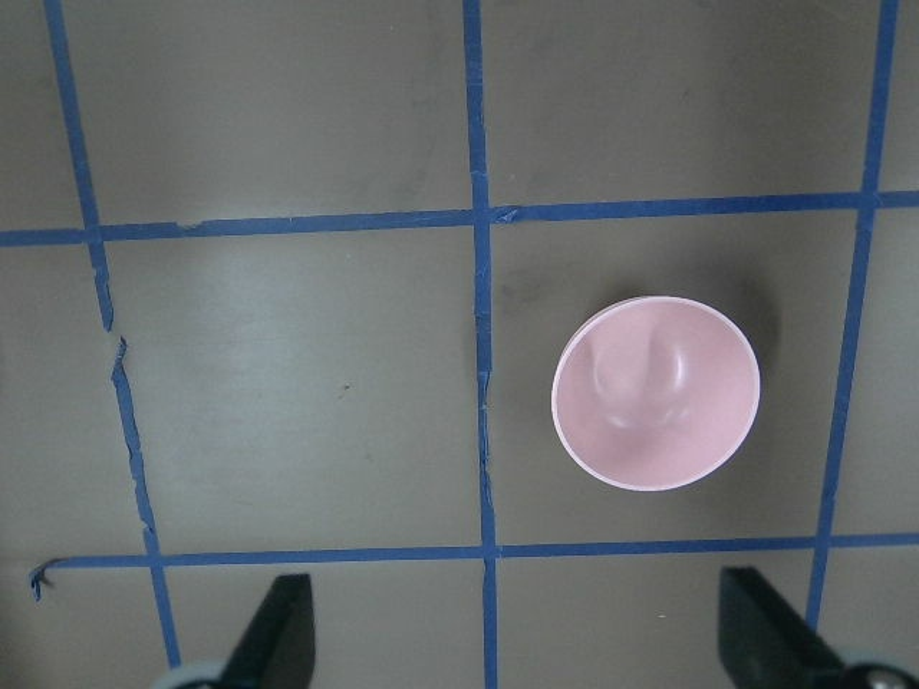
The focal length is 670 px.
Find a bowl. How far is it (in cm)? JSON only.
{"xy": [655, 386], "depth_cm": 43.6}
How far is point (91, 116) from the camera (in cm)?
39.9
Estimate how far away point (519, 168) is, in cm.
40.4
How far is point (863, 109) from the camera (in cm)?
39.2
